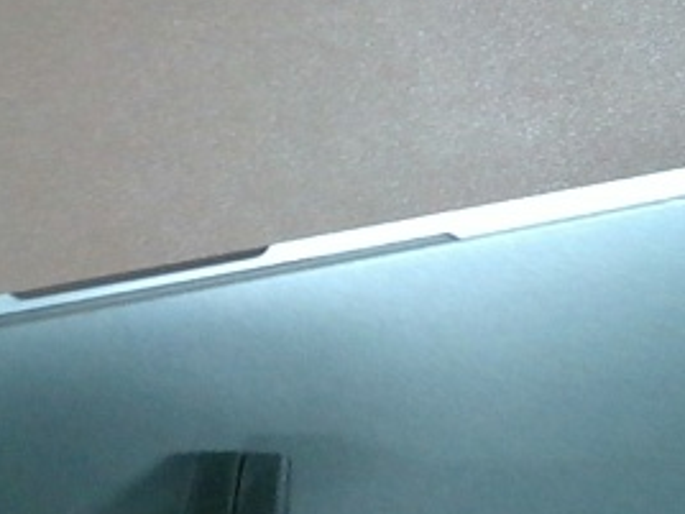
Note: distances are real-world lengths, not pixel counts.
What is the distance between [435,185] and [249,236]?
0.140 feet

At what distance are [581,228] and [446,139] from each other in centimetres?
4.5

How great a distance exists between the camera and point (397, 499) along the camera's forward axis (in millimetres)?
186

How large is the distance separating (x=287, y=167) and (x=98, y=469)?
0.244ft

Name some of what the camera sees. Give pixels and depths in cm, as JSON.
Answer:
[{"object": "lid", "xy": [553, 387], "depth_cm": 18.8}]

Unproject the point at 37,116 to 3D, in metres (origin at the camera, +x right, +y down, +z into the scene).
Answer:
(-0.066, -0.030, 0.208)

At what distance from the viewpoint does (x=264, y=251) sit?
212 millimetres

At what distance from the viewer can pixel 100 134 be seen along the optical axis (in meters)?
0.210

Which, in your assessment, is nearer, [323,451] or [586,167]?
[323,451]

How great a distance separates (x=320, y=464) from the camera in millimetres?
184

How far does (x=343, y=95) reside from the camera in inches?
8.55

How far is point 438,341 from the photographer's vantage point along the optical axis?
0.605 ft

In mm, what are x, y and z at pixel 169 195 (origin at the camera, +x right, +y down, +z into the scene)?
(-37, -13, 212)

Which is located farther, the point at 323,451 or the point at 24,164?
the point at 24,164

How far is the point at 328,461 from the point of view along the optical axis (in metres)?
0.184

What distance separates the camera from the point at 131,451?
179 mm

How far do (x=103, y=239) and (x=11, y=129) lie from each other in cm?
3.1

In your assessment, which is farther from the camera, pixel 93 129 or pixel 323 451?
pixel 93 129
